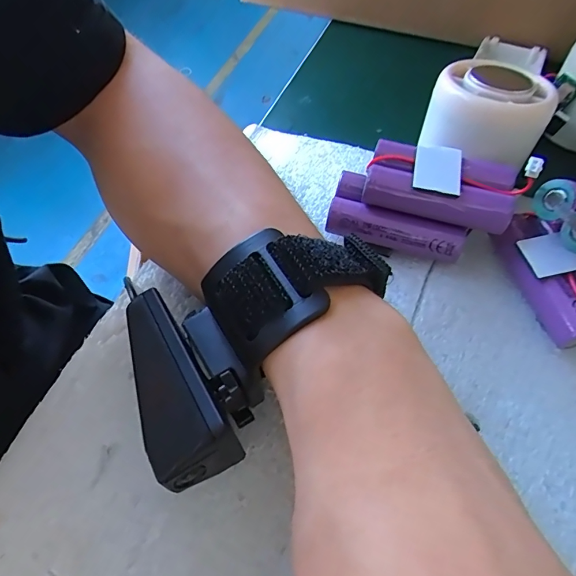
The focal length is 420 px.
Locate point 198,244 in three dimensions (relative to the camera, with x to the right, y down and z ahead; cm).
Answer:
(-3.4, -1.6, 16.0)

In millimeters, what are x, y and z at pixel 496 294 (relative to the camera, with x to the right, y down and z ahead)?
(100, 3, 204)

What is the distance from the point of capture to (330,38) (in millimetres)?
412

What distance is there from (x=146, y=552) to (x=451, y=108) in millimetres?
226

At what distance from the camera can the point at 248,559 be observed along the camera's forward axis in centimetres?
15.2

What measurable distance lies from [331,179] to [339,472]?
0.575ft

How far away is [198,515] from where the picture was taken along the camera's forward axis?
6.22 inches

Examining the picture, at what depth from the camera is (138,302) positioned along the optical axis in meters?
0.167

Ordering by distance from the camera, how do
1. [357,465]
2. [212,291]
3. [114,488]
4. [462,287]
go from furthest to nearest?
1. [462,287]
2. [114,488]
3. [212,291]
4. [357,465]

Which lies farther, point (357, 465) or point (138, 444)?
point (138, 444)

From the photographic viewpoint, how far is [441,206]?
0.194 metres

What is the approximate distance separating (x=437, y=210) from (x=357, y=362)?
0.110 metres

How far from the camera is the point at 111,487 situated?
163mm

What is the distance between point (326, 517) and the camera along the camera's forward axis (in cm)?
10.1

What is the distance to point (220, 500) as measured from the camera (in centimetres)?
16.0

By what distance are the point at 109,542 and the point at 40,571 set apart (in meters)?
0.024

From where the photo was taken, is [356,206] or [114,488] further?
[356,206]

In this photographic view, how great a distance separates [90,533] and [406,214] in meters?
0.185

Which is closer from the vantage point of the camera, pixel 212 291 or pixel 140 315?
pixel 212 291

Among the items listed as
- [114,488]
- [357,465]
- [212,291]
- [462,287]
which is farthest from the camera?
[462,287]

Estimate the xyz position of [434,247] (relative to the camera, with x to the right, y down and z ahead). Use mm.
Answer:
(69, -19, 201)

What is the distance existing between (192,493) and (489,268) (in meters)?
0.170

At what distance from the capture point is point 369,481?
101 millimetres
